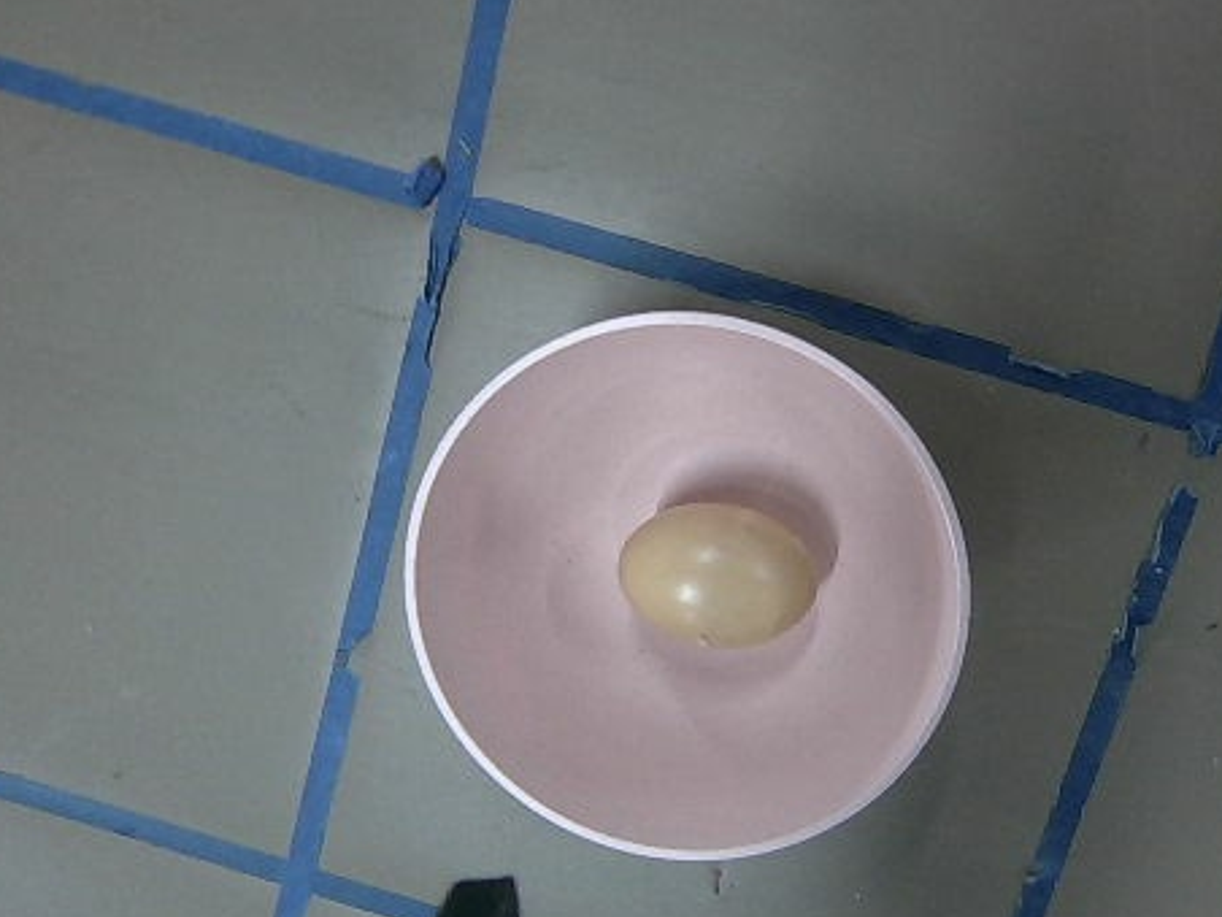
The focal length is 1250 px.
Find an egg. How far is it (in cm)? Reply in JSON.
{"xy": [715, 574], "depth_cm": 34.8}
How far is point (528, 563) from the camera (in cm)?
37.2
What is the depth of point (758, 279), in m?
0.368
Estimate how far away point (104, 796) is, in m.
0.419
